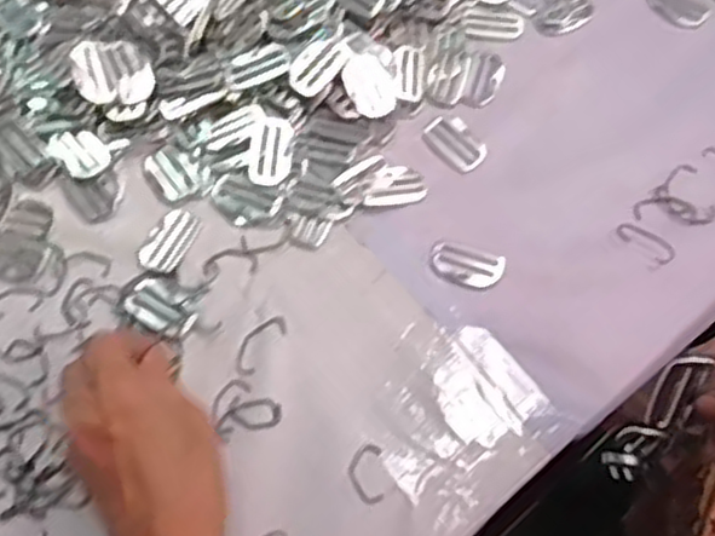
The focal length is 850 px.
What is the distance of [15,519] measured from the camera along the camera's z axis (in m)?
0.517

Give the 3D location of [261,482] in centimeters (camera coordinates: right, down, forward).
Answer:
(-5.5, 12.6, 51.0)

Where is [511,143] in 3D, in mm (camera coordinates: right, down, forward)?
(108, -88, 589)

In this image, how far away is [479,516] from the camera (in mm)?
493

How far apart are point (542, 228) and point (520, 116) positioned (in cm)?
8.9

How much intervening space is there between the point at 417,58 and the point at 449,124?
58 mm

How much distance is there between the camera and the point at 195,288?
56.6 cm

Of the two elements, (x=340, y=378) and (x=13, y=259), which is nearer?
(x=340, y=378)

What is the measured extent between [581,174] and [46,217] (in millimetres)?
363

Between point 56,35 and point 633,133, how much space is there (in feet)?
1.360

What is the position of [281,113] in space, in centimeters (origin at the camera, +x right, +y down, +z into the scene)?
(-5.2, -10.9, 60.7)

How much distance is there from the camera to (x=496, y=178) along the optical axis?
0.580 m

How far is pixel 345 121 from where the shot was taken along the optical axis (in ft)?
1.969

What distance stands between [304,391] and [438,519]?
113 mm

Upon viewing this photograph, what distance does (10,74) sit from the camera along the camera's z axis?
24.92 inches

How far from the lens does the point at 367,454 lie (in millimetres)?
510

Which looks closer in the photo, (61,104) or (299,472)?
(299,472)

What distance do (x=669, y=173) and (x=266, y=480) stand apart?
337 millimetres

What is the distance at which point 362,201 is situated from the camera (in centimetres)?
57.8

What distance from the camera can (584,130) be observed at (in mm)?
590

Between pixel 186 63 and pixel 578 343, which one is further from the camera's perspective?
pixel 186 63
